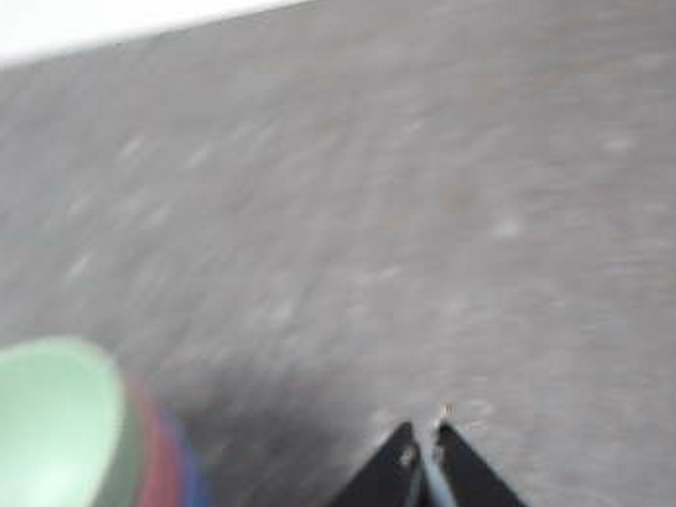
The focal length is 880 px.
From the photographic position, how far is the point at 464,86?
621 mm

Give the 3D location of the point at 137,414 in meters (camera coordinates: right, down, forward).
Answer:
(-0.079, 0.064, 0.357)

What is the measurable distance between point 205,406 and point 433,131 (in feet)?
0.789

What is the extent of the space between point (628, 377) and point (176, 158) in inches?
16.54

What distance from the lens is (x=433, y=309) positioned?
47.9 centimetres

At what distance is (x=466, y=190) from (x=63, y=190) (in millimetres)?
354

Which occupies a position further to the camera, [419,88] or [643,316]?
[419,88]

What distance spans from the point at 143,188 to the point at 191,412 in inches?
9.64

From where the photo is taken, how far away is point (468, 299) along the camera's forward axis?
18.63 inches

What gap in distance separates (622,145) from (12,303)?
0.428 m

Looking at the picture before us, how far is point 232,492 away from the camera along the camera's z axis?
0.445 meters

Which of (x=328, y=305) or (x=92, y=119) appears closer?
(x=328, y=305)

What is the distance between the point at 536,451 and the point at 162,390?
229 millimetres

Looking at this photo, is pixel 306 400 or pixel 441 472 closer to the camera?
pixel 441 472

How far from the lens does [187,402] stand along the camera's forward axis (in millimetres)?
502

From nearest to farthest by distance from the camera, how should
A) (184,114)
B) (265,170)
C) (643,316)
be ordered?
1. (643,316)
2. (265,170)
3. (184,114)

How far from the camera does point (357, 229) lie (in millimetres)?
553

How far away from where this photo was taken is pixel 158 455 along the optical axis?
14.26 inches

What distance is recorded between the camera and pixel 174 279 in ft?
1.935

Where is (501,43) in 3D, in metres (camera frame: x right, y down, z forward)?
(0.121, -0.155, 0.643)

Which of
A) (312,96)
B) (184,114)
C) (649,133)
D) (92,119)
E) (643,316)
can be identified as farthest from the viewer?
(92,119)

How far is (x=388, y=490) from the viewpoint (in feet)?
0.340

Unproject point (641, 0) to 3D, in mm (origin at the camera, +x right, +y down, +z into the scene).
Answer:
(215, -179, 611)
